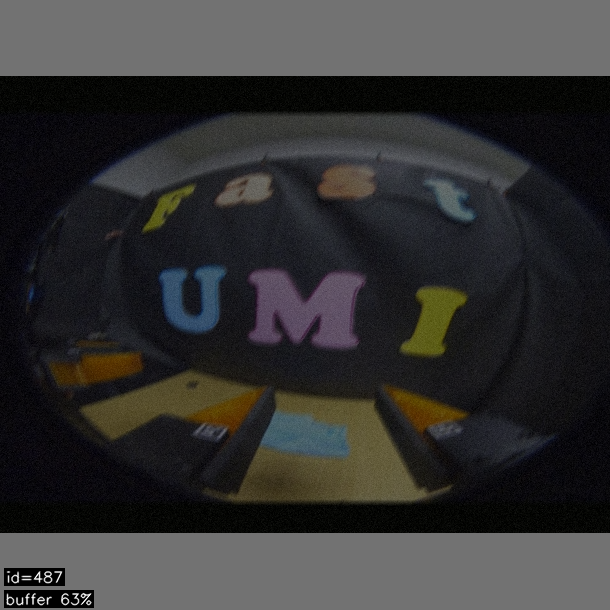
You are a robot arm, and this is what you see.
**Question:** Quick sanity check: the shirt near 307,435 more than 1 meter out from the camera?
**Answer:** Nope

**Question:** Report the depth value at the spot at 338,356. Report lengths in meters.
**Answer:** 0.684

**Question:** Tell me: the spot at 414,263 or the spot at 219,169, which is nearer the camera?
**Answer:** spot at 414,263

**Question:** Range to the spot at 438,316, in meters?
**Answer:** 0.589

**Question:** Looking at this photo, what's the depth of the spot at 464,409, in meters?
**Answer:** 0.621

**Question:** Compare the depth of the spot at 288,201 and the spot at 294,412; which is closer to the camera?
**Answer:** spot at 288,201

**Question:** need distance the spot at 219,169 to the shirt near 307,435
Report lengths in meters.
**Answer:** 1.251

